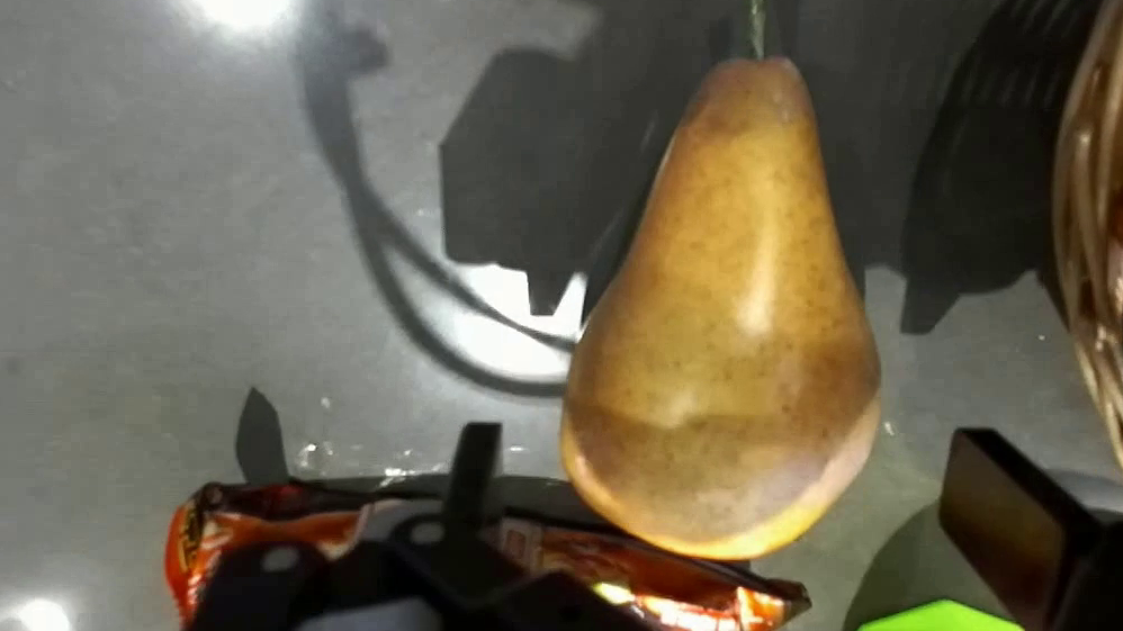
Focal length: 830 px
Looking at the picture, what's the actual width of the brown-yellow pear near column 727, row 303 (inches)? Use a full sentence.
The span of the brown-yellow pear near column 727, row 303 from edge to edge is 2.3 in.
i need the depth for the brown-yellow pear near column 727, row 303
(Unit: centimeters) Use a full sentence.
The brown-yellow pear near column 727, row 303 is at a depth of 15.8 cm.
